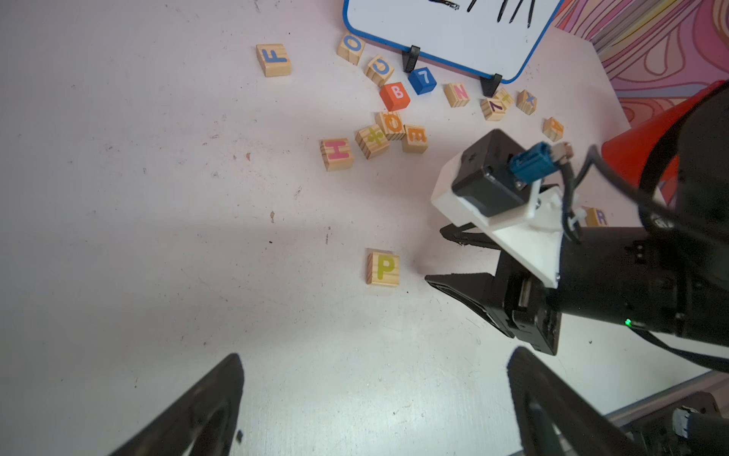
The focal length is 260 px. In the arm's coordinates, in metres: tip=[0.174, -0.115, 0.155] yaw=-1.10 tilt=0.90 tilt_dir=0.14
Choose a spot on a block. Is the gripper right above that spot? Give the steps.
Block: at (274, 60)
Spot straight below the gripper: (302, 346)
Error right in the picture ≈ -0.055 m
Error up in the picture ≈ 0.271 m
Picture right, in the arm's axes = (cos(yaw), sin(yaw)) = (cos(-1.10), sin(-1.10)) = (0.454, -0.891)
Picture up, in the arm's axes = (-sin(yaw), cos(yaw)) = (0.891, 0.454)
Move = error right × picture right + error up × picture up = -0.055 × (0.454, -0.891) + 0.271 × (0.891, 0.454) = (0.216, 0.172) m
Target = tip + move = (0.174, -0.115) + (0.216, 0.172) = (0.390, 0.057) m
Distance to move = √(0.216² + 0.172²) = 0.276 m
Lined up (within 0.02 m)? 0.276 ≥ 0.02, so no
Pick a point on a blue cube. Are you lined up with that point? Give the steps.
Blue cube: at (421, 78)
Spot straight below the gripper: (302, 346)
Error right in the picture ≈ 0.135 m
Error up in the picture ≈ 0.318 m
Picture right, in the arm's axes = (cos(yaw), sin(yaw)) = (cos(-1.10), sin(-1.10)) = (0.454, -0.891)
Picture up, in the arm's axes = (-sin(yaw), cos(yaw)) = (0.891, 0.454)
Move = error right × picture right + error up × picture up = 0.135 × (0.454, -0.891) + 0.318 × (0.891, 0.454) = (0.345, 0.024) m
Target = tip + move = (0.174, -0.115) + (0.345, 0.024) = (0.519, -0.091) m
Distance to move = √(0.345² + 0.024²) = 0.346 m
Lined up (within 0.02 m)? 0.346 ≥ 0.02, so no
